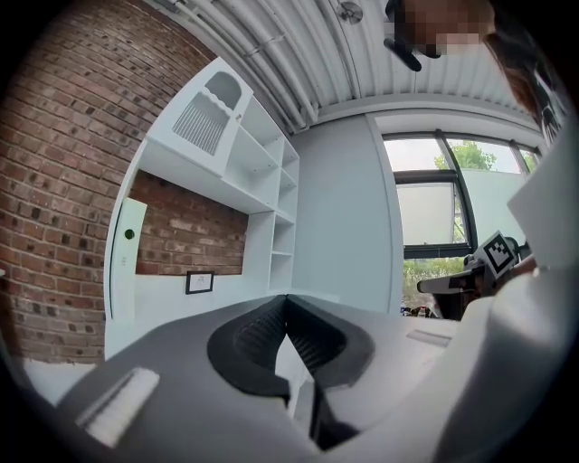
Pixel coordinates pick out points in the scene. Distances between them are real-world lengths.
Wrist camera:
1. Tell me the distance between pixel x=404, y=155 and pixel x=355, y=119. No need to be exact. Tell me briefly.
I'd say 77cm.
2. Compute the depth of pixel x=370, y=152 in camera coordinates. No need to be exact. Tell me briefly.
It's about 120cm away.
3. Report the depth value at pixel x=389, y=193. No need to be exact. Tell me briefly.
Roughly 104cm from the viewpoint.
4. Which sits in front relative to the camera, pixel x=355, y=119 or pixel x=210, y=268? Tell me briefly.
Pixel x=210, y=268 is in front.
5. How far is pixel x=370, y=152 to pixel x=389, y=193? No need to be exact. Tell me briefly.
Somewhere around 52cm.
